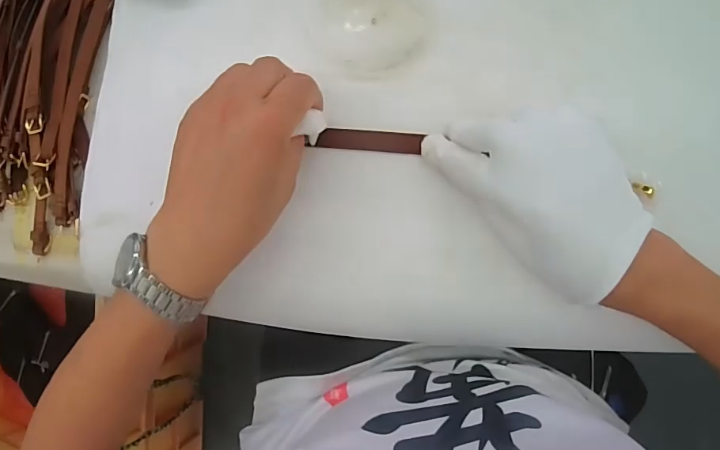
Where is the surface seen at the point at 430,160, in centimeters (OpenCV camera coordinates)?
(5.1, -4.7, 35.0)

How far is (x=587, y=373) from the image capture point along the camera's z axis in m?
0.400

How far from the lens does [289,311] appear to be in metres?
0.387

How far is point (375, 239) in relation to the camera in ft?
1.202

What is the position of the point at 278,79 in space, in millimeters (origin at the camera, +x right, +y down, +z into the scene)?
(-52, -97, 309)

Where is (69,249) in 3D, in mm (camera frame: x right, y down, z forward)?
(-277, 19, 406)

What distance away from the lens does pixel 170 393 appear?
3.218 ft

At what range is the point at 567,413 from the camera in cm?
28.9

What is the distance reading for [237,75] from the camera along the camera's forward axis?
1.020ft

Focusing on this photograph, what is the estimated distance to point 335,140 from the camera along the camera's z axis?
0.361 m

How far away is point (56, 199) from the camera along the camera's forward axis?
40.3 cm

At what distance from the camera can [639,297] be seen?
0.277 m
